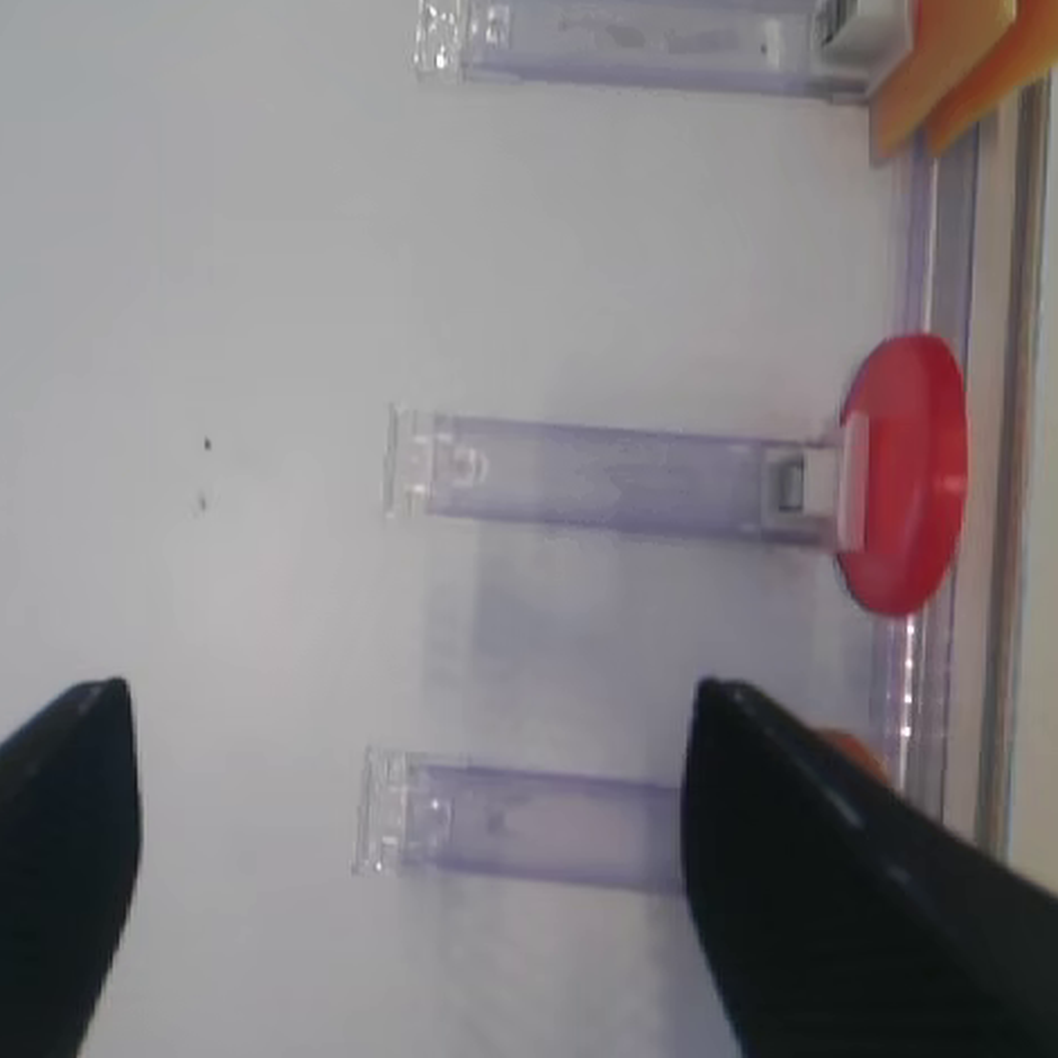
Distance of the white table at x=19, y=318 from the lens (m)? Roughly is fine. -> Estimated at 0.38 m.
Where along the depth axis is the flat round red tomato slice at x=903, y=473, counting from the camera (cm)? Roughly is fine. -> Roughly 30 cm.
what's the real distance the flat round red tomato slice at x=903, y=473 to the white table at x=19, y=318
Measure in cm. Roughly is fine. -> The distance is about 29 cm.
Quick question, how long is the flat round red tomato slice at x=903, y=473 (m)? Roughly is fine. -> 0.08 m.
